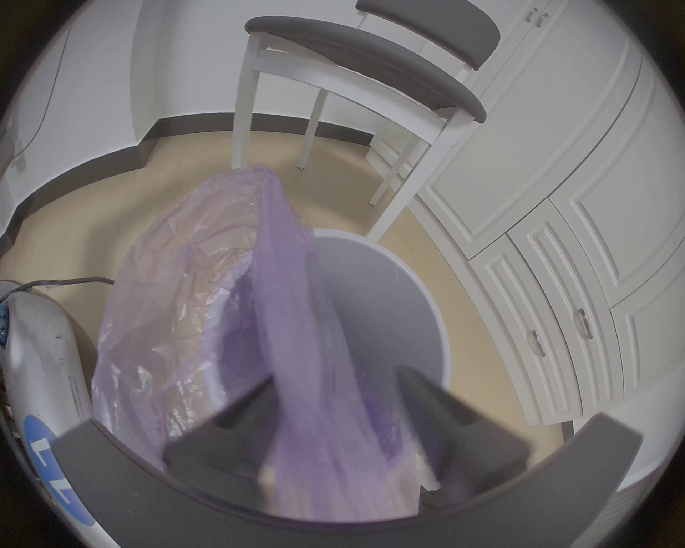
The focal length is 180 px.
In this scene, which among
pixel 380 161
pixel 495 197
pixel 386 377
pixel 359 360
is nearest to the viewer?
pixel 386 377

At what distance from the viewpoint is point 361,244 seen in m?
0.211

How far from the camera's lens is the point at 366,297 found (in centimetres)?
26.3

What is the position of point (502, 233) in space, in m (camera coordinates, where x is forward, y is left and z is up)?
(0.501, -0.543, 0.140)

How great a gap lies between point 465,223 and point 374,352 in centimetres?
62.2

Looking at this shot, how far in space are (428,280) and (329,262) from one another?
19.40 inches

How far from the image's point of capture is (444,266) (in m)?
0.695

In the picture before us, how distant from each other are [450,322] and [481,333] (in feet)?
0.628

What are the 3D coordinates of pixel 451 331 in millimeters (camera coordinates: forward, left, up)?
(529, -348, -181)

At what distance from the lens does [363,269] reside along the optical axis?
0.779 feet

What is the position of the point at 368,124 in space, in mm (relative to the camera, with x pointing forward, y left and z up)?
(965, -159, 947)

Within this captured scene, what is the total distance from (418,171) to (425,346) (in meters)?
0.252

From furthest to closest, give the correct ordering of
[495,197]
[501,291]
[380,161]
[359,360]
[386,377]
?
[380,161] → [501,291] → [495,197] → [359,360] → [386,377]

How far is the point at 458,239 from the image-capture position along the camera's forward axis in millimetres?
651

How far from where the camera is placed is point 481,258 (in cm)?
58.5

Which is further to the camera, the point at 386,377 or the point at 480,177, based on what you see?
the point at 480,177

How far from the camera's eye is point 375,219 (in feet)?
2.210

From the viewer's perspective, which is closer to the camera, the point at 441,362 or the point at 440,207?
the point at 441,362

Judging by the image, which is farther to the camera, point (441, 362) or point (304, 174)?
point (304, 174)

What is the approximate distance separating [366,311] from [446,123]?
0.972ft

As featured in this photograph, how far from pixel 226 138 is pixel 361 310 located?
0.934 metres

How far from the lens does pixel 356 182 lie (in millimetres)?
771

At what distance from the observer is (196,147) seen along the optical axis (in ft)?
1.745
